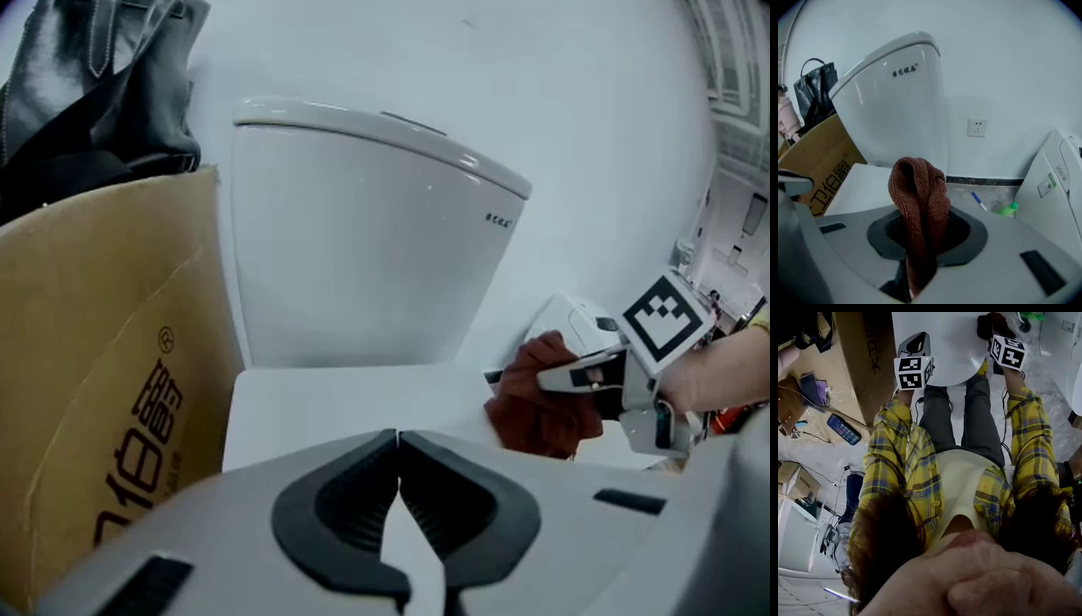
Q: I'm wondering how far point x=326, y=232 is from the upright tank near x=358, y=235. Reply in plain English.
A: The vector from the upright tank near x=358, y=235 to point x=326, y=232 has a length of 3.4 centimetres.
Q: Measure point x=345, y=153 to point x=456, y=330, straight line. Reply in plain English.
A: The estimated distance from point x=456, y=330 to point x=345, y=153 is 29.2 centimetres.
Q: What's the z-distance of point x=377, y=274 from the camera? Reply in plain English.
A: Along the camera's viewing axis, point x=377, y=274 is 26.2 centimetres out.
